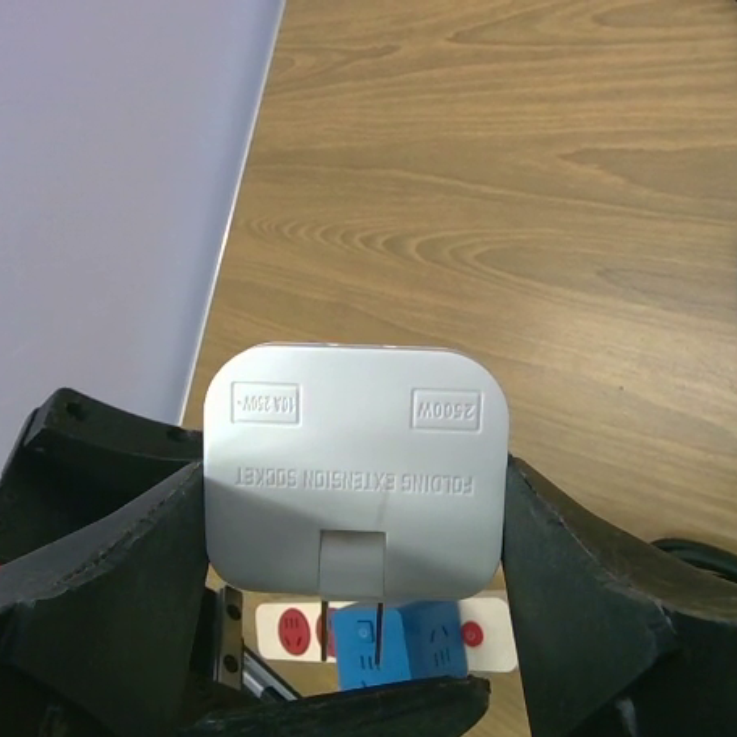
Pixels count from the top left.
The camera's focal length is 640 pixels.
object width the white square plug adapter @ <356, 459> (meters): 0.06
range to the white square plug adapter @ <356, 459> (meters): 0.13
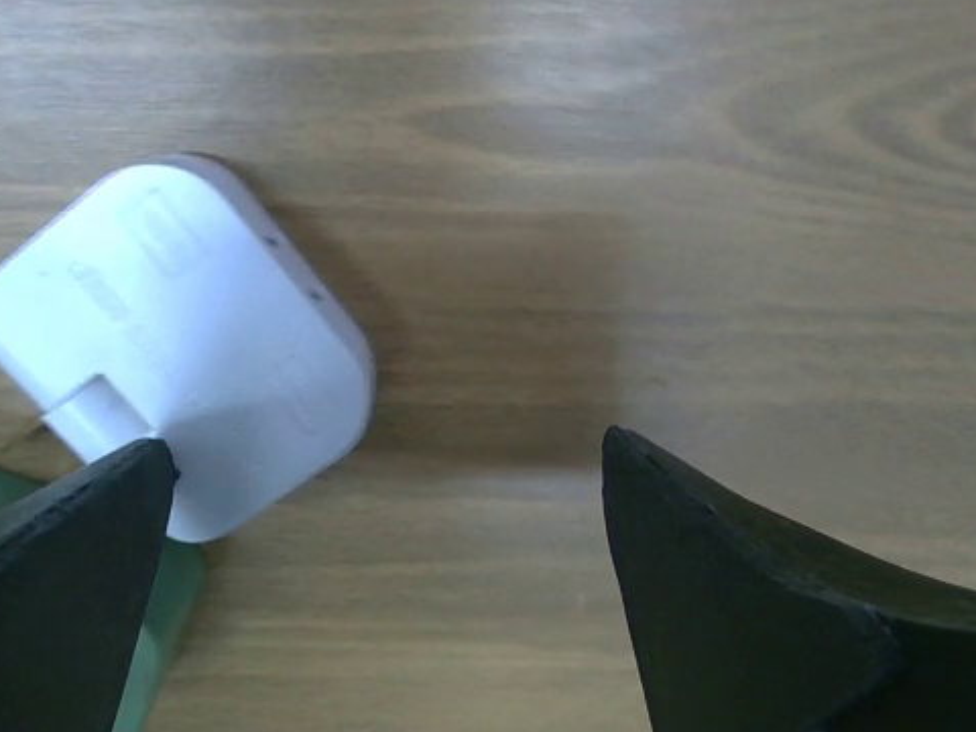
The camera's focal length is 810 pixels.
range to the white square plug adapter @ <157, 312> (meters): 0.14
